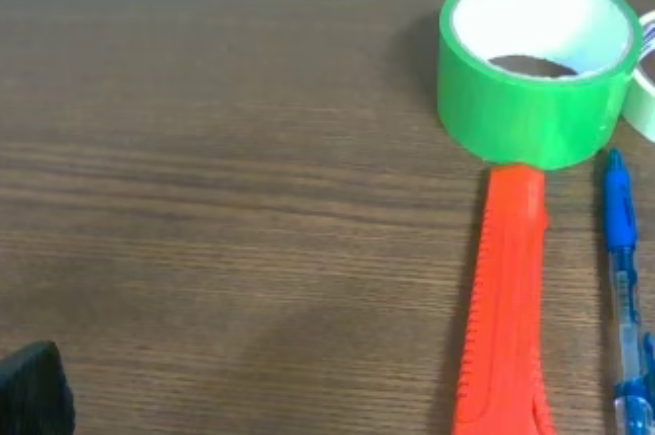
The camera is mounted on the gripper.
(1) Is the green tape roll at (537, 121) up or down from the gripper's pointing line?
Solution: For pointing at the green tape roll at (537, 121), the required vertical shift in the tool frame is down.
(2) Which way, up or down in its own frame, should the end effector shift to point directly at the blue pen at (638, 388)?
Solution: In the gripper's own frame, the vertical direction toward the blue pen at (638, 388) is down.
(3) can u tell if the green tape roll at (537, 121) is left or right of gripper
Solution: The green tape roll at (537, 121)? right.
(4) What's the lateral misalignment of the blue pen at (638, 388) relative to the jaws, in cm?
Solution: 8.7 cm to the right to line up with the blue pen at (638, 388).
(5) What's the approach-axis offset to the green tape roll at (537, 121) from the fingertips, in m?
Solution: 0.179 m forward.
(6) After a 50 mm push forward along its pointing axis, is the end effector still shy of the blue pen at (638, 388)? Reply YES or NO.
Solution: YES
